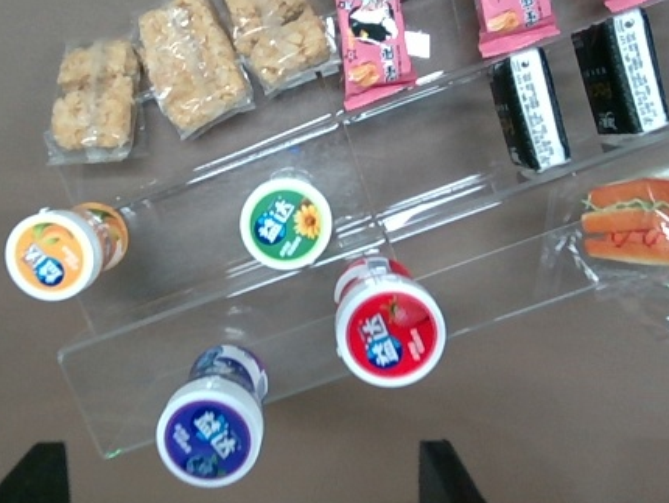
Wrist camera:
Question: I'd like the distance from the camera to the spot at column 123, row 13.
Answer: Approx. 49.3 centimetres.

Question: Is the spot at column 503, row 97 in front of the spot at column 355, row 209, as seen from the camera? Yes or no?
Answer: Yes.

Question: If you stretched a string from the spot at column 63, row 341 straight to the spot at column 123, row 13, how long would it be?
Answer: Approx. 29.8 centimetres.

